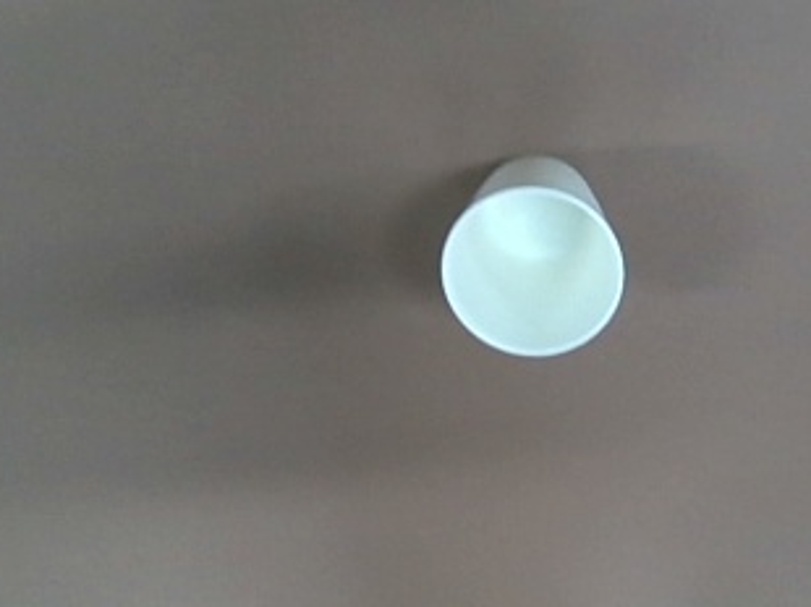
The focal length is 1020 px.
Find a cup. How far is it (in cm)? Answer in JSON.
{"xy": [532, 255], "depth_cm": 48.1}
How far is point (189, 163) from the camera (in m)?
0.486
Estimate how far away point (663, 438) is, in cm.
55.4
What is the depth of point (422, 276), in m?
0.513
